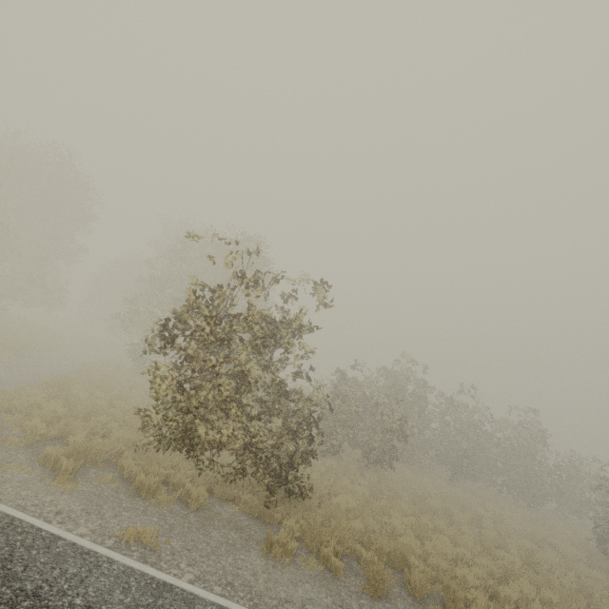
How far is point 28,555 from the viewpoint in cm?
414

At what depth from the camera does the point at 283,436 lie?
9.01 meters

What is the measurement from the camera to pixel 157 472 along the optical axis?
7609 millimetres

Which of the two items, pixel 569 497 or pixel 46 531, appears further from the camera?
pixel 569 497

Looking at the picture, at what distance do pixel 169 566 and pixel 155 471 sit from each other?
2883 millimetres

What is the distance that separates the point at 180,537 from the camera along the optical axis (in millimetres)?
5949

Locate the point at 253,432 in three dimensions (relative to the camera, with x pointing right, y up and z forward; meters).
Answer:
(-1.30, -3.28, 7.80)

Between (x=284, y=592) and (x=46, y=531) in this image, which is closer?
(x=46, y=531)

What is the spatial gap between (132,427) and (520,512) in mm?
23331

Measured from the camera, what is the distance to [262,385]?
731 centimetres

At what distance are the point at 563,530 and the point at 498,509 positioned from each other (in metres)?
4.73

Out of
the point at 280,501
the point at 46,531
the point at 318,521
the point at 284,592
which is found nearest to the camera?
the point at 46,531

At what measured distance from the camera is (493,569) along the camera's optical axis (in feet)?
29.3

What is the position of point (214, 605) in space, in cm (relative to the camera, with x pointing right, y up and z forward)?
(-131, -440, 445)

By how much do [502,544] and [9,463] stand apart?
51.6 feet

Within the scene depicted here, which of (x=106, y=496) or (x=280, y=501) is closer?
(x=106, y=496)

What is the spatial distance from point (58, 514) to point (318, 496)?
23.7ft

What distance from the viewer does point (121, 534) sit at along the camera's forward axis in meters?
5.34

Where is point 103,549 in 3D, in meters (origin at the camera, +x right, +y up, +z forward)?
(-3.14, -3.83, 4.76)

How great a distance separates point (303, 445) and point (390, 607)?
3.77 m

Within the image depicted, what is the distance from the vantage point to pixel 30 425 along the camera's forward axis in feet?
24.1

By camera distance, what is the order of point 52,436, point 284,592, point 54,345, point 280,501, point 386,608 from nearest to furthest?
point 284,592, point 386,608, point 52,436, point 280,501, point 54,345

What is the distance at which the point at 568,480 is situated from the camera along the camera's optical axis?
23.2 metres
